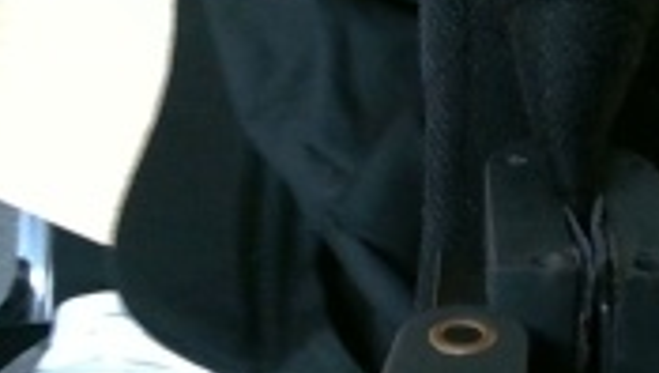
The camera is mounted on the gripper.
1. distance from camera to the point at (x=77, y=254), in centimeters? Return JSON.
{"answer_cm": 53.1}
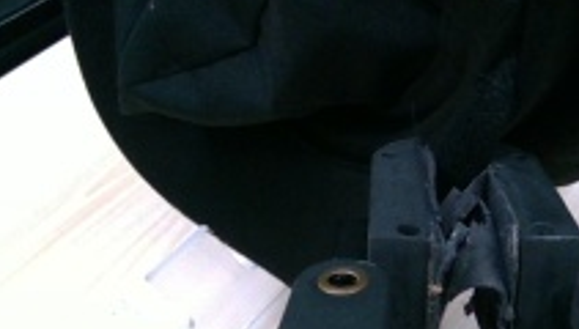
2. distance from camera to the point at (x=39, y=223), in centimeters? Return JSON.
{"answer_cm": 36.8}
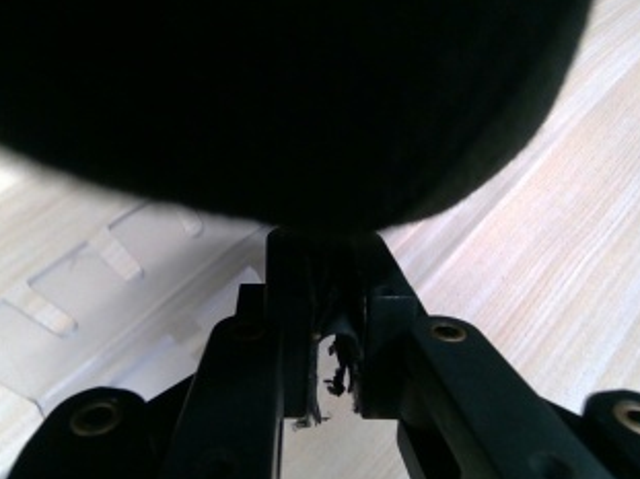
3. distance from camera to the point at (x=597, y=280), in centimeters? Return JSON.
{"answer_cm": 23.5}
